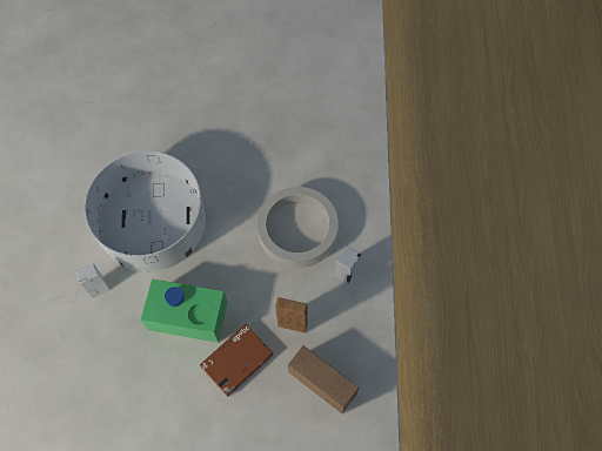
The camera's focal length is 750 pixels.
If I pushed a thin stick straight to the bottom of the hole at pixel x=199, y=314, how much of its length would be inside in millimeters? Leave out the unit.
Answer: 5
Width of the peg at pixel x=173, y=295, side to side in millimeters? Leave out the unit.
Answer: 20
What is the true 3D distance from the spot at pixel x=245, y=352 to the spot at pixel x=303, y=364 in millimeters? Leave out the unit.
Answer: 74
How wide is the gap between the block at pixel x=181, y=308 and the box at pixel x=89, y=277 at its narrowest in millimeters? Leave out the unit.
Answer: 57
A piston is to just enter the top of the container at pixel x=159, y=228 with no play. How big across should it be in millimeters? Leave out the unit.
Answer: 133
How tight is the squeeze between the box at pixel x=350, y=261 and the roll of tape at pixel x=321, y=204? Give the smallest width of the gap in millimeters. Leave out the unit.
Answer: 20
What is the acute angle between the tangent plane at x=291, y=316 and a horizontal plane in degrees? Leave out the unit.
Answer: 90
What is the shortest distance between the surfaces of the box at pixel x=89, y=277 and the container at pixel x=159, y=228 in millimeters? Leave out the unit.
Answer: 22
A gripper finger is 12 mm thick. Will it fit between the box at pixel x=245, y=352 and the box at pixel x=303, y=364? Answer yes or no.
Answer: Yes.
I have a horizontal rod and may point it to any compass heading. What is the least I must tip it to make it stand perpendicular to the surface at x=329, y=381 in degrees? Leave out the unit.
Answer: 90
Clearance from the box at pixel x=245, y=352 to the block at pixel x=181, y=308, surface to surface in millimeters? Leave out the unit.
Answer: 7
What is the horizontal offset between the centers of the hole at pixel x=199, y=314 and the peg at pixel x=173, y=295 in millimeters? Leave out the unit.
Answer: 34
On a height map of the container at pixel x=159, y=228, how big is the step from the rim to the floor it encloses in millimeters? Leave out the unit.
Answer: 52
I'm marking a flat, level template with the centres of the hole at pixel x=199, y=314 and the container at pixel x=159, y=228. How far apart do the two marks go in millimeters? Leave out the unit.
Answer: 149
